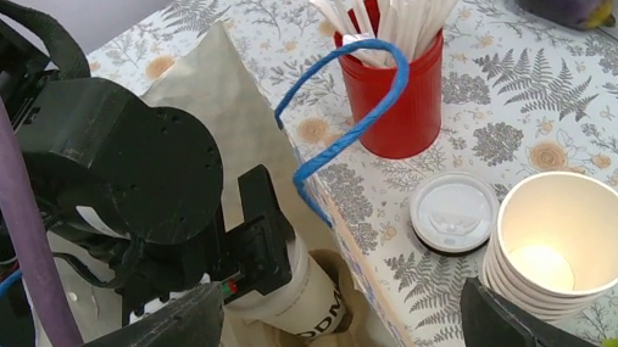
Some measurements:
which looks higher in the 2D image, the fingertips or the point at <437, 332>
The fingertips are higher in the 2D image.
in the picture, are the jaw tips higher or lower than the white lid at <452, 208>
The jaw tips are lower in the picture.
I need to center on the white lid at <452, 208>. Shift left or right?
Pretty sure it's right.
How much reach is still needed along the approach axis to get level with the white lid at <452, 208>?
Around 26.7 cm forward.
